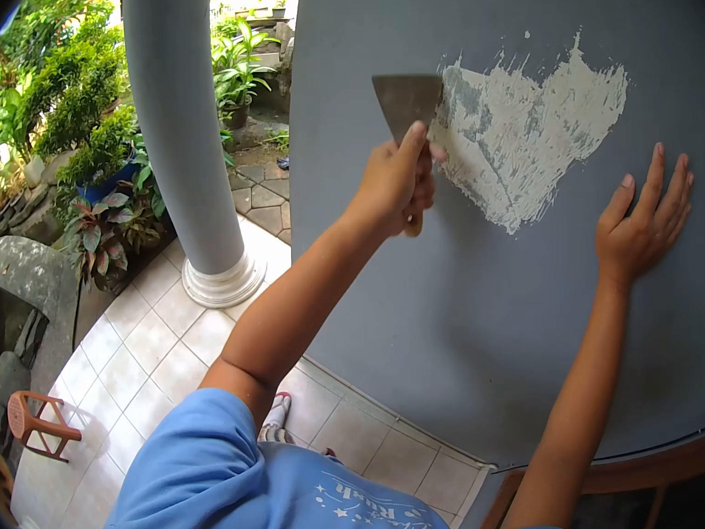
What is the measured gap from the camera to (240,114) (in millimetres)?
2093

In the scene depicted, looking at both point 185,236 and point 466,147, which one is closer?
point 466,147

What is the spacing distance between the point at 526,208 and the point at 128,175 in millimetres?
1842

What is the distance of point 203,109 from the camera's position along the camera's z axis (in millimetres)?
733

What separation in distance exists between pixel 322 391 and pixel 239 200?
1419mm

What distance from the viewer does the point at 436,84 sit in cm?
24.0

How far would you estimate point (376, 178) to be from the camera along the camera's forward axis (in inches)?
9.90

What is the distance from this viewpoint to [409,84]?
0.245 meters

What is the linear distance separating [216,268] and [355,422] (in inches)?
41.60

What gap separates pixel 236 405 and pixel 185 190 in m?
0.972

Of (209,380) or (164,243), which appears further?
(164,243)

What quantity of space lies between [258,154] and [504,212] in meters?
2.332

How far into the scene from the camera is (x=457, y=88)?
0.779ft

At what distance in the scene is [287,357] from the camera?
292mm

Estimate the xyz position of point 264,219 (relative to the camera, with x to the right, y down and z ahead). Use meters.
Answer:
(-0.588, -0.301, 1.813)

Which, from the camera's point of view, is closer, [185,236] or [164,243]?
[185,236]

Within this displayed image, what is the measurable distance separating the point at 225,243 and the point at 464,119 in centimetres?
126.2

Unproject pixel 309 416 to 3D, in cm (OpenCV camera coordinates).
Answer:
(-21.3, 72.8, 121.5)

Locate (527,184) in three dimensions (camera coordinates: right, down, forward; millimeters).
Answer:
(193, -90, 263)

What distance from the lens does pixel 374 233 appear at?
0.261 m

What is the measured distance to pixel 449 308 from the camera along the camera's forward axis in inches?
20.05

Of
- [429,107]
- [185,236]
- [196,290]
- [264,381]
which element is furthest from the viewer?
[196,290]

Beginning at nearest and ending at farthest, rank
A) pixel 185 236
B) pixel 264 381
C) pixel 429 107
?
pixel 429 107, pixel 264 381, pixel 185 236
